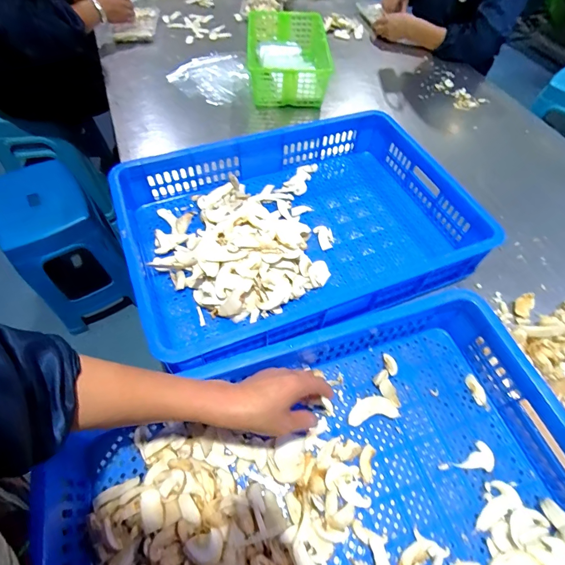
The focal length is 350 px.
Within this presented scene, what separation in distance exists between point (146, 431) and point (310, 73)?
865 mm

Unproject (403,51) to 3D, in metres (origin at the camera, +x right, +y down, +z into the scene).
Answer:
(0.425, -0.809, 1.212)

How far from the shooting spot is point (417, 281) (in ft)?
1.900

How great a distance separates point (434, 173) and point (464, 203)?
0.309 feet

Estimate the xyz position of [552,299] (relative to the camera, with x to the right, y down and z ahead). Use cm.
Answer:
(49.5, 3.0, 63.5)

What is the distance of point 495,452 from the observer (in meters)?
0.475

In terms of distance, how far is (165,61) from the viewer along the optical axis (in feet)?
3.450

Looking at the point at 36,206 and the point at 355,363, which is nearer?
the point at 355,363

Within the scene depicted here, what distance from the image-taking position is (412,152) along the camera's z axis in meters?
0.734

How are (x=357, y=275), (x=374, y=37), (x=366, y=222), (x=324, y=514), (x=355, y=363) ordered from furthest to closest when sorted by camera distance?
(x=374, y=37)
(x=366, y=222)
(x=357, y=275)
(x=355, y=363)
(x=324, y=514)

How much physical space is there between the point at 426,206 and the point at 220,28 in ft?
3.259

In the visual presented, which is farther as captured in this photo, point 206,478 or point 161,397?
point 206,478

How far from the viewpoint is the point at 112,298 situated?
51.14 inches

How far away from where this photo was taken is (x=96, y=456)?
0.457 meters

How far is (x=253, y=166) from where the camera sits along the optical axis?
748 millimetres

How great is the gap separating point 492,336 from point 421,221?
1.046 ft

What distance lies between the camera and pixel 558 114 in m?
1.716

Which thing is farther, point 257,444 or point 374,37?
point 374,37

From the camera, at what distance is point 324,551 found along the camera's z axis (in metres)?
0.406

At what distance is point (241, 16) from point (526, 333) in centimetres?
132.4

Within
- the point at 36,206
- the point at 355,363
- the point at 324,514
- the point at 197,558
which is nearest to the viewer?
the point at 197,558

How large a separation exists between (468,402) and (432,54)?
1.137m

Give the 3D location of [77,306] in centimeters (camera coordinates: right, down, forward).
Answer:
(-72.0, 8.4, 122.1)
